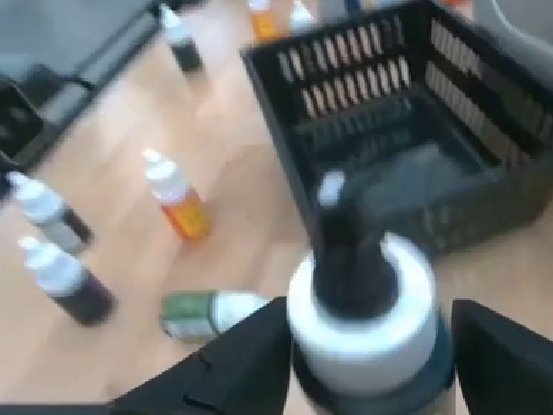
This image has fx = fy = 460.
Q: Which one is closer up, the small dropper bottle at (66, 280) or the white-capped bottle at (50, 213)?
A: The small dropper bottle
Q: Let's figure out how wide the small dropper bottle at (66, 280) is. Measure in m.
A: Roughly 0.018 meters
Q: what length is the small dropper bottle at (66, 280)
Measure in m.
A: Roughly 0.049 meters
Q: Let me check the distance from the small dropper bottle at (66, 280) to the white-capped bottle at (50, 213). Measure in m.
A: Roughly 0.055 meters
